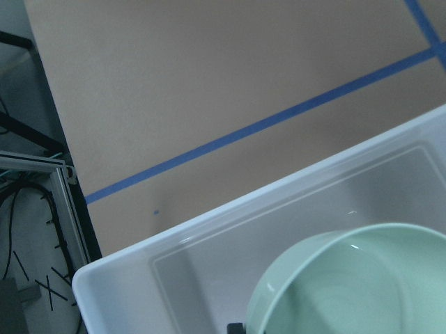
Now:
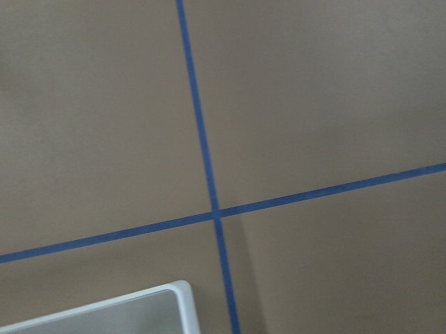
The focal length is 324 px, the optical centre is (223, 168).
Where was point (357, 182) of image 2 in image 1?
out of view
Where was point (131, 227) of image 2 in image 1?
[358, 75]
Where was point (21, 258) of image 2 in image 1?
[225, 143]
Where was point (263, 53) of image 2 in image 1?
out of view
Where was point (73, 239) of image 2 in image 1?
[284, 107]
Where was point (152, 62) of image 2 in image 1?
out of view
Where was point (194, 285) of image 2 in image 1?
out of view
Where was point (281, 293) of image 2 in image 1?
out of view
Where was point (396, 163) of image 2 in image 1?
out of view
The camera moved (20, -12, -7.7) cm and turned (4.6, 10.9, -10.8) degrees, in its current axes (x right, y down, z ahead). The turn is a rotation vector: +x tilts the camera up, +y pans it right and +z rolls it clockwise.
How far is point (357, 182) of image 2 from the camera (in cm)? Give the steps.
Match in image 1: out of view, so can't triangulate
Depth by eye: about 41.9 cm
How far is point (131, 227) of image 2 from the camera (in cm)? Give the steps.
Match in image 1: (358, 75)
Lens distortion: small
Corrected for the turn = (358, 75) rotated by (-4.6, -10.9, 10.8) degrees = (300, 126)
Shift in x = 300 - 131 = 169 px
Pixels from centre = 300 - 223 = 77 px
Depth = (focal length * move right - pixels from centre * move ahead) / shift = (324 * 20 - 77 * (-7.7)) / 169 = (6480 - (-592.9)) / 169 = 7072.9 / 169 = 41.9 cm
